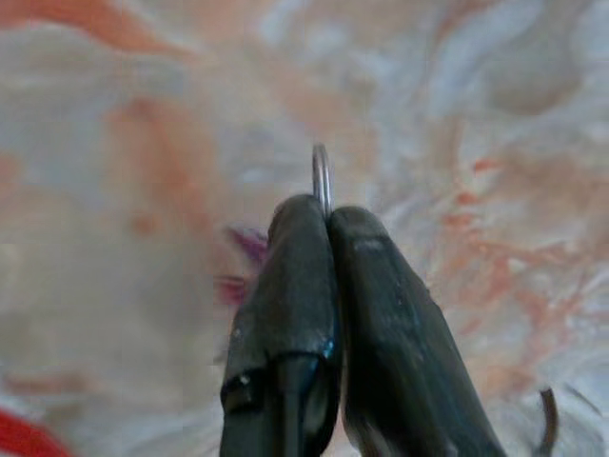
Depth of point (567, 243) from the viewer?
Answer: 0.312 m
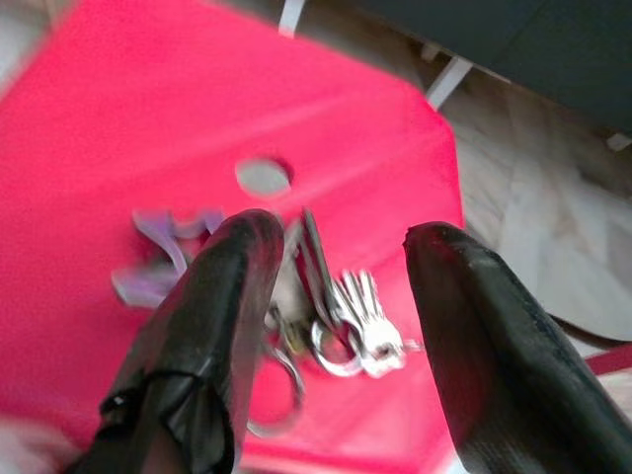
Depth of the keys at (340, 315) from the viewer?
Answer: 0.175 m
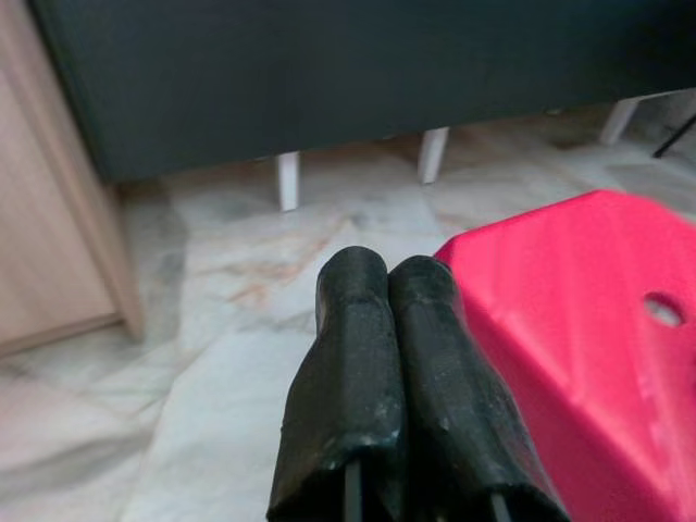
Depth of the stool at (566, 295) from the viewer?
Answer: 0.328 m
